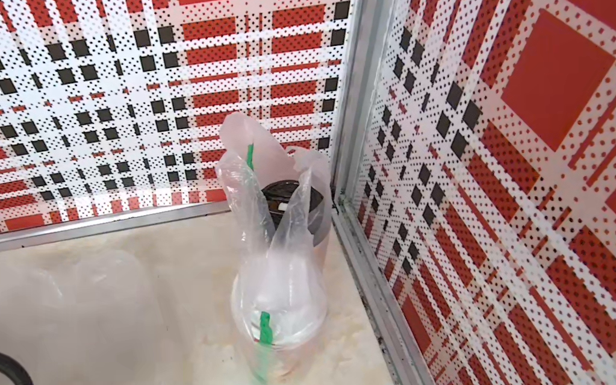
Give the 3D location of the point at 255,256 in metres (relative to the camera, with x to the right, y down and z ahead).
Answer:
(-0.048, 0.054, 0.358)

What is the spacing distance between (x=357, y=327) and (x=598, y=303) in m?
0.278

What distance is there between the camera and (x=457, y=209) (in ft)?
1.560

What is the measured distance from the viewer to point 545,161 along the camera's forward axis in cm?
36.1

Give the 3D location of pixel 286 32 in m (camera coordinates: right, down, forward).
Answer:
(-0.033, -0.195, 0.551)

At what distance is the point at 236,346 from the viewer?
0.518 metres

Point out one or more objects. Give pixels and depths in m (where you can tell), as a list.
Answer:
- empty carrier bag (71, 313): 0.517 m
- black-lidded cup (282, 192)
- white-lidded cup (282, 328): 0.336 m

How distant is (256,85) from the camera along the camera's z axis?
1.945ft

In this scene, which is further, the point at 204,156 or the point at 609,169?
the point at 204,156

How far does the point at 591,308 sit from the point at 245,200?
0.862ft

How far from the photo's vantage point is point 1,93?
0.472m

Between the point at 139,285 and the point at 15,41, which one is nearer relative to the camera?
the point at 15,41

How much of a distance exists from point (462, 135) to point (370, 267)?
28.6 centimetres

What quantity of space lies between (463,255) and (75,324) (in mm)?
497

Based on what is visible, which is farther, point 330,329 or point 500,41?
point 330,329

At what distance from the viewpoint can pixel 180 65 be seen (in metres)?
0.534

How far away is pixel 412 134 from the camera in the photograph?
0.535 m

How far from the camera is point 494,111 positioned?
0.406 metres
